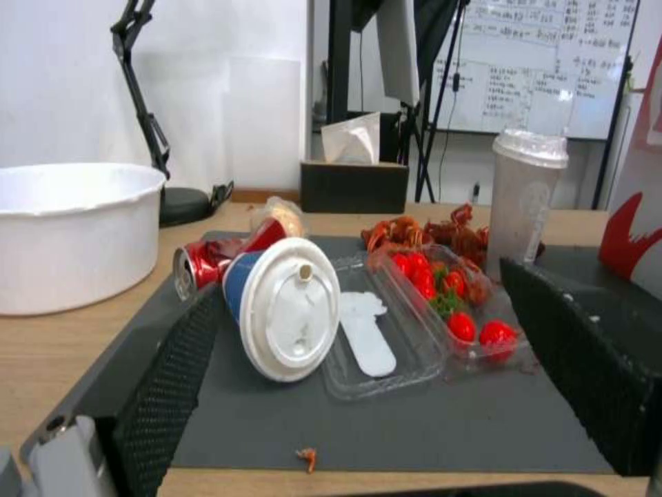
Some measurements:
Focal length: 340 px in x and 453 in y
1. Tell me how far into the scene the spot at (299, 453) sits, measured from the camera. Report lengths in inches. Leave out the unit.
8.8
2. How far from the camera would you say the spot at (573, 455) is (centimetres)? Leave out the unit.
23.4
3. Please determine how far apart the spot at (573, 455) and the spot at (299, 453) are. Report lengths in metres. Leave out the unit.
0.192
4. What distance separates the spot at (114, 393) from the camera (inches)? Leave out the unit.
2.8
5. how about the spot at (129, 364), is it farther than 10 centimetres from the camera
No
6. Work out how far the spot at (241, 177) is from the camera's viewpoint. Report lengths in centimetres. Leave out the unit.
75.1
